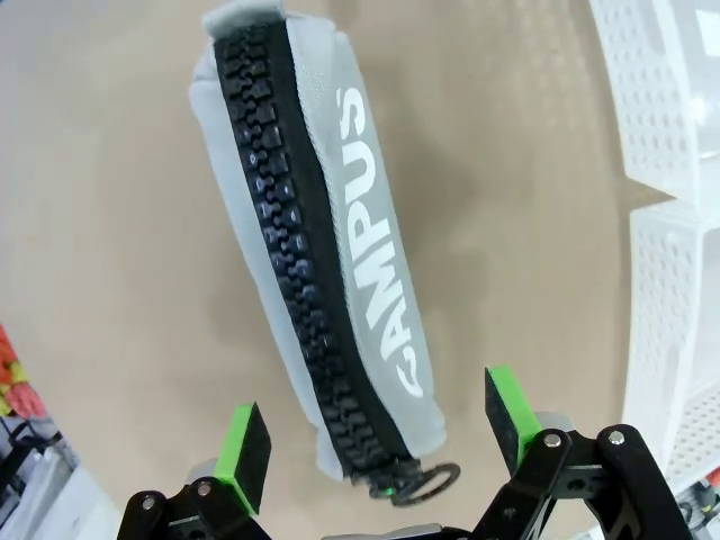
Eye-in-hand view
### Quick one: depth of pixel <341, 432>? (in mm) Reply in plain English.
The z-distance from the camera to pixel <341, 432> is 139 mm.

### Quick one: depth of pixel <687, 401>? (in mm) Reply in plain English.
The z-distance from the camera to pixel <687, 401> is 270 mm.

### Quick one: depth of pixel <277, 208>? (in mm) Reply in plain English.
The z-distance from the camera to pixel <277, 208> is 116 mm.

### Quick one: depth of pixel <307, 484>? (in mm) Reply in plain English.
The z-distance from the camera to pixel <307, 484> is 265 mm.

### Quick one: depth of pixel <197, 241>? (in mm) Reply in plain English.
The z-distance from the camera to pixel <197, 241> is 208 mm.

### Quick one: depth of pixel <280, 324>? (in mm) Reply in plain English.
The z-distance from the camera to pixel <280, 324> is 136 mm.

